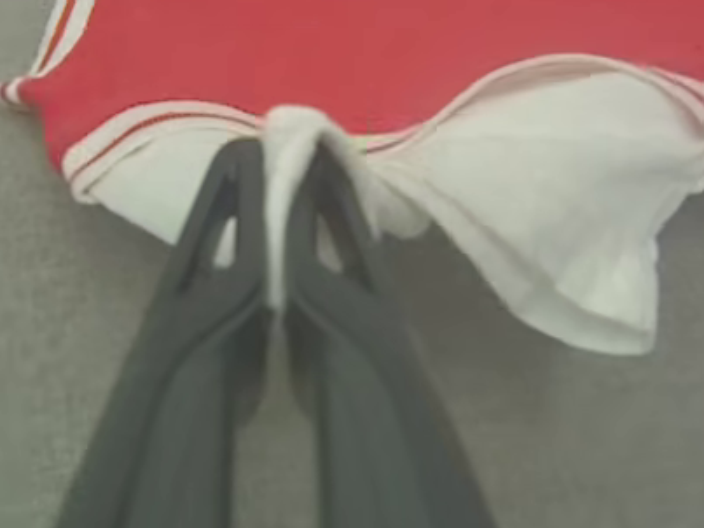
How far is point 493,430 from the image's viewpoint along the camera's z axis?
20.7 centimetres

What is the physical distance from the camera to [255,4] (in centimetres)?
28.7

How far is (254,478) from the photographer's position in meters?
0.182

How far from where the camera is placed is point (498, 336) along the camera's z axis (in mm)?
221

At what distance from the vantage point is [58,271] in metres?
0.216

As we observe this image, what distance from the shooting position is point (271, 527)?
18.0cm

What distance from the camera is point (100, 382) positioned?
7.87 inches

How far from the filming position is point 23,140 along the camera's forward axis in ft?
0.795
